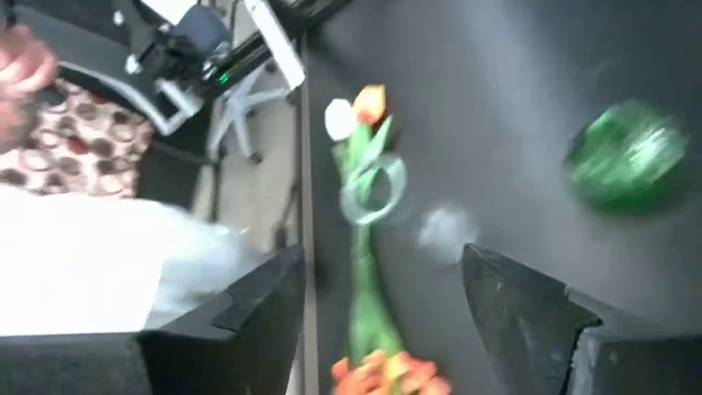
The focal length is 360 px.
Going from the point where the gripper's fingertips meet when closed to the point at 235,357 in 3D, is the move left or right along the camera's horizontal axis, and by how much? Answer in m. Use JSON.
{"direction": "left", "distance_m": 0.030}

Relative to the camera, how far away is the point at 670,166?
232 millimetres

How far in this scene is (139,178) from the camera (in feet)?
7.467

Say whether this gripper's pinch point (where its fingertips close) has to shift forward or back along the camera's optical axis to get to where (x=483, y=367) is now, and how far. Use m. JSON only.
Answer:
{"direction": "forward", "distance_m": 0.190}

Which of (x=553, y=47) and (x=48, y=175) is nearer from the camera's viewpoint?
(x=553, y=47)

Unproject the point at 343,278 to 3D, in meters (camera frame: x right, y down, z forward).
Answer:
(-0.016, 0.093, 0.415)

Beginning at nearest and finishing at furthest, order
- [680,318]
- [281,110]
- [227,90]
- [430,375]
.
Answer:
1. [680,318]
2. [430,375]
3. [227,90]
4. [281,110]

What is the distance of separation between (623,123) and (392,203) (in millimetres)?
226

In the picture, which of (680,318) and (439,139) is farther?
(439,139)

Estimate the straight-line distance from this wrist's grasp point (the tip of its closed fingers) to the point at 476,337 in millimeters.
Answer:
244

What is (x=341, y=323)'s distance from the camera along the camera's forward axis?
397 mm

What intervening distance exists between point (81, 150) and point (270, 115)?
3.467 ft

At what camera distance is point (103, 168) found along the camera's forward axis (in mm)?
2038

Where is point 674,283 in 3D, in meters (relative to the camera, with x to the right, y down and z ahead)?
(0.220, 0.060, 0.245)

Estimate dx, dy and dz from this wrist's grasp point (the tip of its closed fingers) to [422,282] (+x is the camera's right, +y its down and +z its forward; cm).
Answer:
(5.5, 6.6, 24.6)

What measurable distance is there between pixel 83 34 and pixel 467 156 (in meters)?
2.109

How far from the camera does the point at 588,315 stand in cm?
6.3

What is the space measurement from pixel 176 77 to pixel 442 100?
0.556m

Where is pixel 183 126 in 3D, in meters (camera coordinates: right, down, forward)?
(-1.192, -0.488, 2.427)

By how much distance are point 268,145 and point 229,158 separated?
0.408 meters

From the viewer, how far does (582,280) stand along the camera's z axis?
0.277m

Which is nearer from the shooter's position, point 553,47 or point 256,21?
point 553,47

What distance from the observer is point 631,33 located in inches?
12.32

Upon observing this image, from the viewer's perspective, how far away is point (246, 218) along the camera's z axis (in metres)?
2.054

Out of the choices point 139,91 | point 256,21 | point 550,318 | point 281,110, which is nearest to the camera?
point 550,318

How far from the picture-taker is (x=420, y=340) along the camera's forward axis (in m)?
0.338

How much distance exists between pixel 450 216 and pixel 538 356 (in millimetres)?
297
